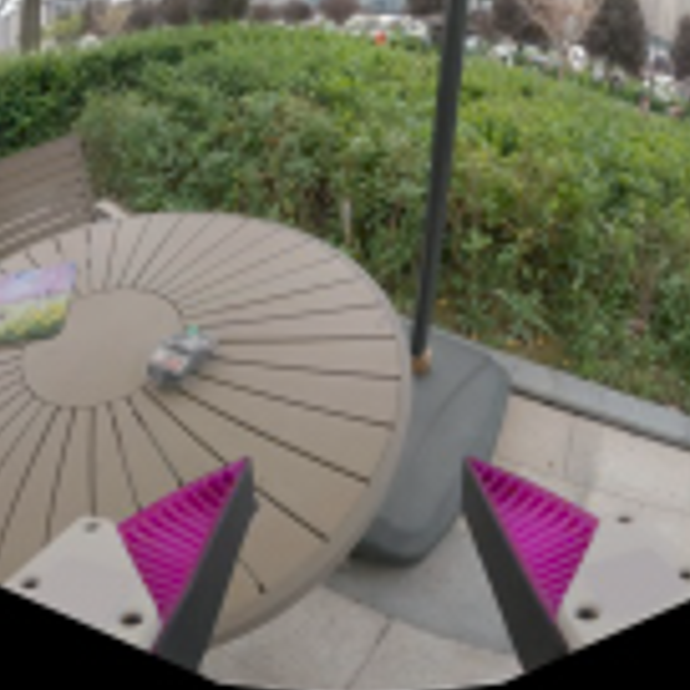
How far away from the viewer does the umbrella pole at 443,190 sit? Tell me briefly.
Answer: Estimated at 104.9 centimeters.
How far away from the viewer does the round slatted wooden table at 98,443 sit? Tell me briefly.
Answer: Estimated at 42.8 centimeters.
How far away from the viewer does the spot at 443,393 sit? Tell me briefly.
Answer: Estimated at 153.4 centimeters.
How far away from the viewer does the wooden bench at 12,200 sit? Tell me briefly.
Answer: Estimated at 100.5 centimeters.
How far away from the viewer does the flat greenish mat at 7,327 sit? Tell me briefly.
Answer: Estimated at 54.5 centimeters.
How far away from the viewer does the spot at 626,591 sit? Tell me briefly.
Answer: Estimated at 7.0 centimeters.
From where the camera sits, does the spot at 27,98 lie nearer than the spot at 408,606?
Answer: No.
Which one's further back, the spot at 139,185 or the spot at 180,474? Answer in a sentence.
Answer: The spot at 139,185, it's more distant.
